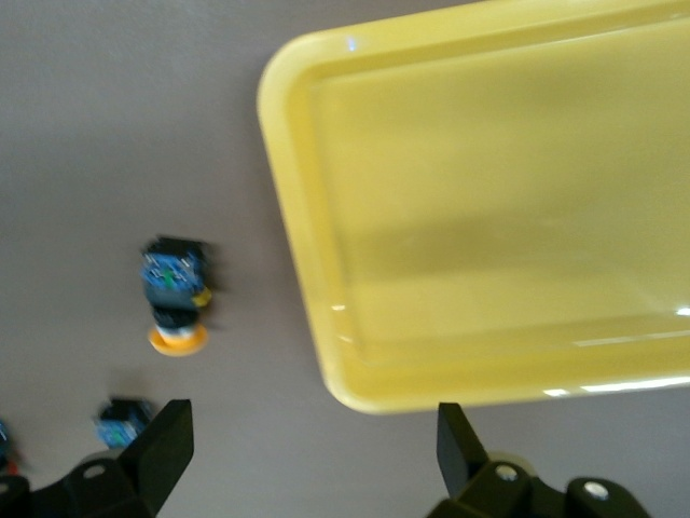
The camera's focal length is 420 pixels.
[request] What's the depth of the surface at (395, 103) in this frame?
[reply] 24 centimeters
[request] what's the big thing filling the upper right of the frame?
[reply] It's a shallow plastic tray with rounded corners.
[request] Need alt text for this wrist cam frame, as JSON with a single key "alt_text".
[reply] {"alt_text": "Wrist camera view of a grey surface with a large tray, a few small toy-like objects and black gripper fingers at the bottom edge"}
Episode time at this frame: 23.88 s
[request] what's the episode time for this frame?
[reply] The episode time at this frame is 23.88 s.
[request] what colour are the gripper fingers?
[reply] The gripper fingers are black.
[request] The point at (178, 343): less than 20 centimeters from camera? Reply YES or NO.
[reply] NO
